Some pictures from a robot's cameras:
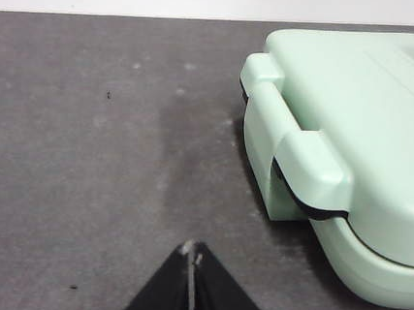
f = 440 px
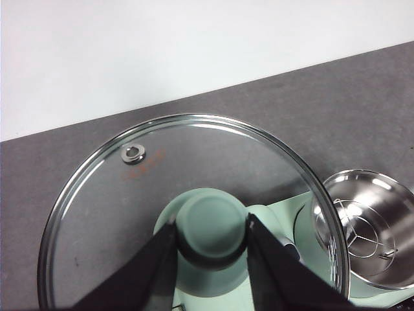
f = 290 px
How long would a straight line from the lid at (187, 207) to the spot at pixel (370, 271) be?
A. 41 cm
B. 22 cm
A
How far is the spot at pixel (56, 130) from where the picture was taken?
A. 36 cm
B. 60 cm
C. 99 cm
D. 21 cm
B
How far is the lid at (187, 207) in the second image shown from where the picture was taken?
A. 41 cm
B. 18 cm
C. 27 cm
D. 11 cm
D
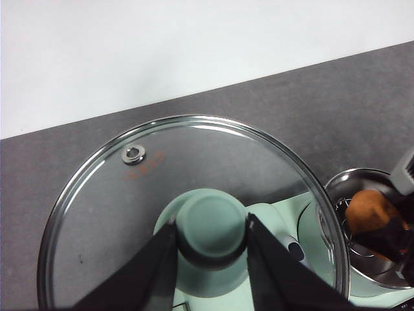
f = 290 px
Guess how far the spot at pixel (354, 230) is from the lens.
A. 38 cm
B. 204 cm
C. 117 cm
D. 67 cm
A
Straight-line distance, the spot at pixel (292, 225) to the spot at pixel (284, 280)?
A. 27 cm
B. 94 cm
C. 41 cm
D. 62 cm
C
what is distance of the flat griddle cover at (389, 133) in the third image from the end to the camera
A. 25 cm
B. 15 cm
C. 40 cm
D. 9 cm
A
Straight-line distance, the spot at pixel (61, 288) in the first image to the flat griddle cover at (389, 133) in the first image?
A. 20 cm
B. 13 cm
A
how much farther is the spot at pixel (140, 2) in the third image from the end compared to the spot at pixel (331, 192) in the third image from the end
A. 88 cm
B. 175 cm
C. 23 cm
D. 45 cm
D
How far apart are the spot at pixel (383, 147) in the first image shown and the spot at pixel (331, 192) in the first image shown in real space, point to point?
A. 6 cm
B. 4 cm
B
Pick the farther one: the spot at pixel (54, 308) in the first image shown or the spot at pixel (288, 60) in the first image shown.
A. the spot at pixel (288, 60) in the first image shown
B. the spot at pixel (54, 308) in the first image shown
A
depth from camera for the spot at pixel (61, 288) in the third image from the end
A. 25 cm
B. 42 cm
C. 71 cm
A
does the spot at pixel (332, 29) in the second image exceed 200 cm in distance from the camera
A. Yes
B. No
B
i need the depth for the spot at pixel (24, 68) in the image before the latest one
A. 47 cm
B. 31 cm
A
